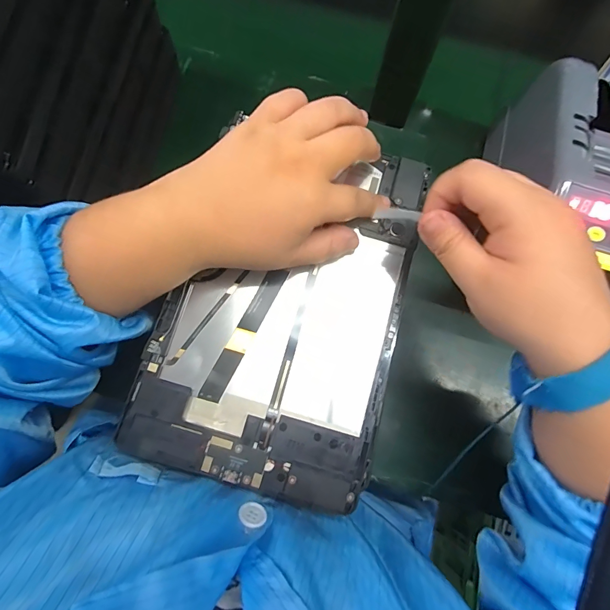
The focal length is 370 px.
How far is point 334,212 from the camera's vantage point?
21.5 centimetres

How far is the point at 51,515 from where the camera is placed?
0.182 m

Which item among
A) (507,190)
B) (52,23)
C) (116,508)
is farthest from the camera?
(52,23)

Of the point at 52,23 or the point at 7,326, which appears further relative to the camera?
the point at 52,23

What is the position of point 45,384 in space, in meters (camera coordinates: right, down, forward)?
(-0.162, 0.049, 0.228)

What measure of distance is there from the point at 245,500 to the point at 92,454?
0.347 feet

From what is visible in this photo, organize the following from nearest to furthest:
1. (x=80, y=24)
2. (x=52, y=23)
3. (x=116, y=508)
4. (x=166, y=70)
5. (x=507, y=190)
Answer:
(x=507, y=190), (x=116, y=508), (x=52, y=23), (x=80, y=24), (x=166, y=70)

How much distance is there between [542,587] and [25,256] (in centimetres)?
32.2

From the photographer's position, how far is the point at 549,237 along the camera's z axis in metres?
0.169

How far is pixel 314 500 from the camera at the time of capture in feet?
0.697

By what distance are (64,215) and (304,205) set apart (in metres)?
0.137

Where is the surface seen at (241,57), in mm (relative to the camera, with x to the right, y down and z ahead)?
(-110, -430, 637)

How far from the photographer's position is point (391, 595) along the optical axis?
0.688 feet

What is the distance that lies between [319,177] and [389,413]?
213mm

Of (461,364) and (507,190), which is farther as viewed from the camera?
(461,364)

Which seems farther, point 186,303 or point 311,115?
point 186,303

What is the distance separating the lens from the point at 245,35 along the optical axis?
65.5cm

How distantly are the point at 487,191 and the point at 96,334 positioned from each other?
0.710 feet

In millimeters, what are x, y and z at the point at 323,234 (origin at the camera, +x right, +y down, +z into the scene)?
(11, -43, 225)

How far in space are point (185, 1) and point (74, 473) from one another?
70.1 cm

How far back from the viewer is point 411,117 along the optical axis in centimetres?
41.0

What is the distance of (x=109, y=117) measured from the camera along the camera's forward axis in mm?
301

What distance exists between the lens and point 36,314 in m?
0.195
